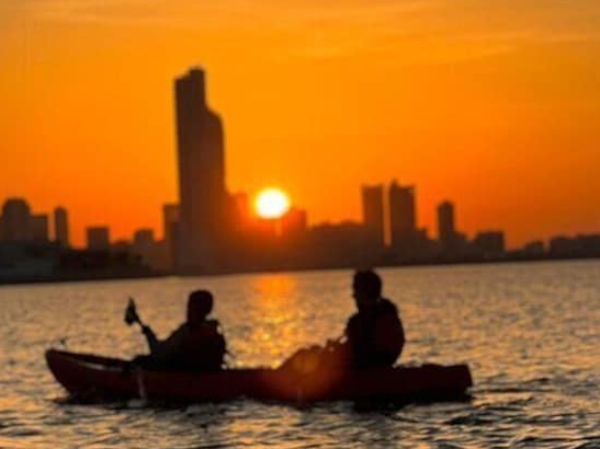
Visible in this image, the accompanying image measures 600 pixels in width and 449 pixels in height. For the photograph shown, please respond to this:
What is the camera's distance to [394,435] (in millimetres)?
24046

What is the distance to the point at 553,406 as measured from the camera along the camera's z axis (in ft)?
90.9

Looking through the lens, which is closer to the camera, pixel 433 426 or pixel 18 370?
pixel 433 426

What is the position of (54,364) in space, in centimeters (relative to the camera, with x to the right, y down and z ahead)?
(-526, 299, 3352)

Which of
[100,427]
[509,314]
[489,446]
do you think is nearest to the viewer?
[489,446]

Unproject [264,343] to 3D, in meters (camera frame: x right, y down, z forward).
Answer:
(-1.32, 4.47, 58.88)

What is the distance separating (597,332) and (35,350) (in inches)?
780

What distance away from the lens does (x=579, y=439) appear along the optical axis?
22.8 meters

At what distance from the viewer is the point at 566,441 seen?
2246 centimetres

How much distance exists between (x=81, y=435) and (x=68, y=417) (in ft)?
10.3

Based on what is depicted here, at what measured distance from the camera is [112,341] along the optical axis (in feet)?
209

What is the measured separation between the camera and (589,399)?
2918cm

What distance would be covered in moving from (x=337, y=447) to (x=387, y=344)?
18.0 feet

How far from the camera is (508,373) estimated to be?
36.4 m

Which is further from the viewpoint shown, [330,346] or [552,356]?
[552,356]

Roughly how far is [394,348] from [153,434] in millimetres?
5090

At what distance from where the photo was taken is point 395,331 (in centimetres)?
2839

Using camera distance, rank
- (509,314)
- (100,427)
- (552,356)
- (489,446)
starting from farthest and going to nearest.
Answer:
(509,314) > (552,356) > (100,427) > (489,446)

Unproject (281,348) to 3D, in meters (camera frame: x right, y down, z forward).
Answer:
(-0.65, 4.35, 54.83)

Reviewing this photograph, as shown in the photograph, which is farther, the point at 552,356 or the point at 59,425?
the point at 552,356

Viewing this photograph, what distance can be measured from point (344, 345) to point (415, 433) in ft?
14.6

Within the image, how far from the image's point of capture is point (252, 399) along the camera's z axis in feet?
96.8

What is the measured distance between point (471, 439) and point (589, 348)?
2255cm
